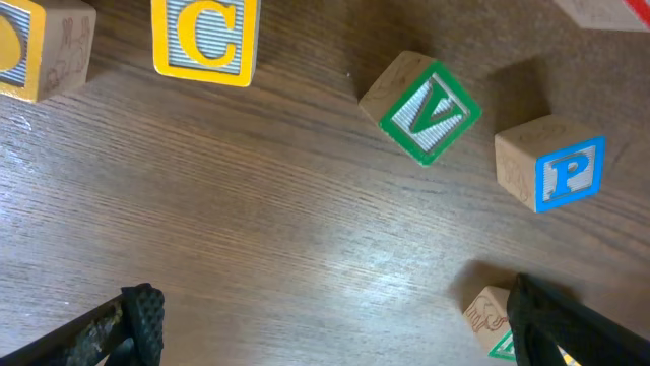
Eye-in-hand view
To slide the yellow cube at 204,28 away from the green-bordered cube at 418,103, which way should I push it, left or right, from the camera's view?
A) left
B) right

A)

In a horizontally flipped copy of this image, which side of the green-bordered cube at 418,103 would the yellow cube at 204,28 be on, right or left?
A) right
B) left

A)

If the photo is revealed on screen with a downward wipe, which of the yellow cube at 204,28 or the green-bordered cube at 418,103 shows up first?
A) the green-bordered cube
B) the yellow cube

B)

